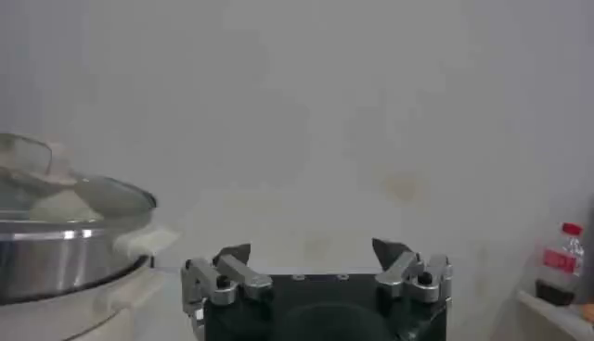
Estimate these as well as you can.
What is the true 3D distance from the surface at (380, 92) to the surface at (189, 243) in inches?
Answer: 21.2 inches.
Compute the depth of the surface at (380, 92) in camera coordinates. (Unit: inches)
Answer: 25.0 inches.
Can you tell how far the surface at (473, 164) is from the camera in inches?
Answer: 25.1 inches.
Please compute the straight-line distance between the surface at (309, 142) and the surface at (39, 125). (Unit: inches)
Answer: 24.6 inches.
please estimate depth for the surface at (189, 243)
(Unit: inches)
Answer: 27.2 inches.
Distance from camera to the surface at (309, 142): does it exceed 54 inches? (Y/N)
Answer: N.
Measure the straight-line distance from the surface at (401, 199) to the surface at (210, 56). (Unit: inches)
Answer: 20.4 inches.
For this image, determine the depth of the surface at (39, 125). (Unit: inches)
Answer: 27.2 inches.
